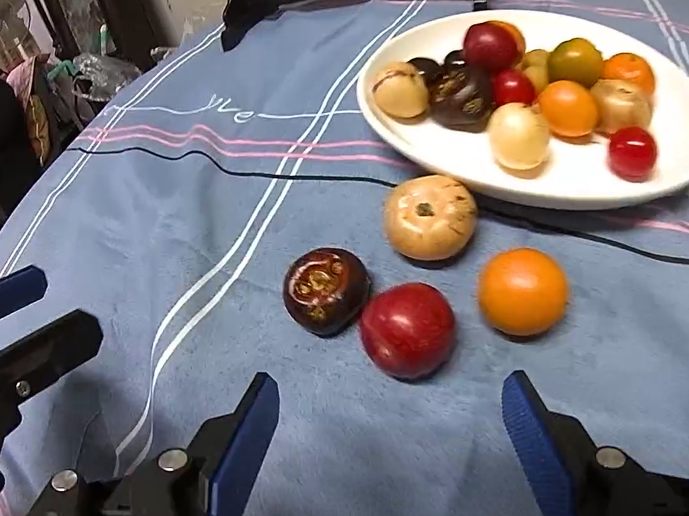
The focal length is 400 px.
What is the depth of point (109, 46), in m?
1.104
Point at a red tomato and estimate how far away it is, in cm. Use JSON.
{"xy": [633, 150], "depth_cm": 19.1}
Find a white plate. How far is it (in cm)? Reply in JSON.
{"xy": [575, 176], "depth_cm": 21.6}
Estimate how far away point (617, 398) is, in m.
0.147
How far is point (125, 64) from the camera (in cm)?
93.8
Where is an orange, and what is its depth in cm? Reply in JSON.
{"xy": [523, 292], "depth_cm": 15.5}
